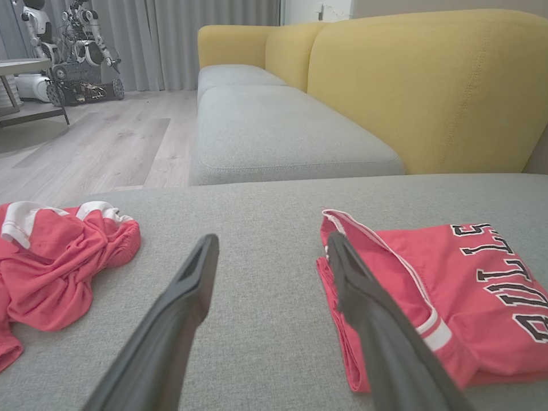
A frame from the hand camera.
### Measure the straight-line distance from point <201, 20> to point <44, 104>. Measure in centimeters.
It's about 189.7cm.

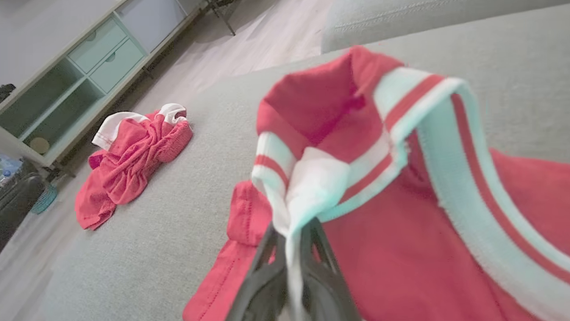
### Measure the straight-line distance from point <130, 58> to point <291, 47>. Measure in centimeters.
It's about 127.5cm.

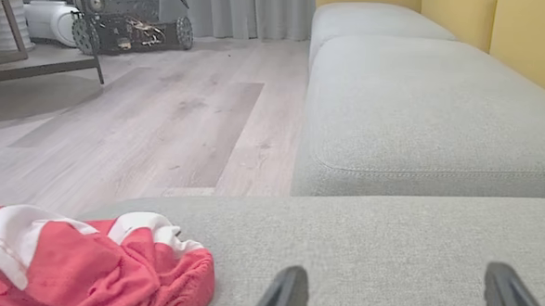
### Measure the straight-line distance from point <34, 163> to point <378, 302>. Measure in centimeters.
It's about 153.1cm.

